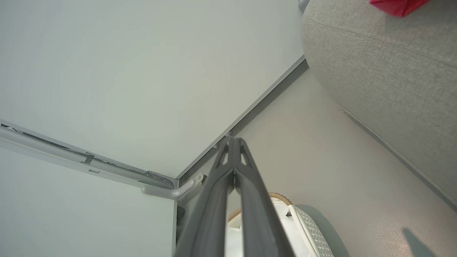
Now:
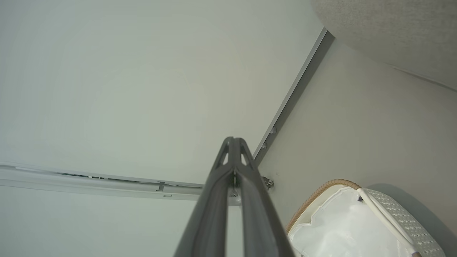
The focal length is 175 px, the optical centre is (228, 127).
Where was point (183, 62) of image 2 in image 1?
[160, 34]
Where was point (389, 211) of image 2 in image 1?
[309, 230]
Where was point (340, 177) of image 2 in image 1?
[275, 191]
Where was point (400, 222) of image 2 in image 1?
[315, 241]
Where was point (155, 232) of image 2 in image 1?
[69, 209]
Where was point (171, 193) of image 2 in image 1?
[99, 170]
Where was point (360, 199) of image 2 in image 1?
[288, 214]
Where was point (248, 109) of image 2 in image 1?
[212, 107]
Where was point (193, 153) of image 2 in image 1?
[140, 134]
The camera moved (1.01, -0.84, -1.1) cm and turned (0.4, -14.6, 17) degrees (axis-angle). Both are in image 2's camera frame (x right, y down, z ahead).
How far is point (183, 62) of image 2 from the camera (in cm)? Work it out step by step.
Match in image 1: (160, 34)
Lens distortion: small
With the camera's turn undone = (160, 34) rotated by (-0.4, 14.6, -17) degrees = (186, 58)
Shift in y = 58 - 62 = -4 px, too small to triangulate
Depth by eye ≈ 57.4 cm
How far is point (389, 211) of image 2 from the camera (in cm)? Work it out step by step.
Match in image 1: (309, 230)
Lens distortion: too large to triangulate
Depth by eye ≈ 27.9 cm
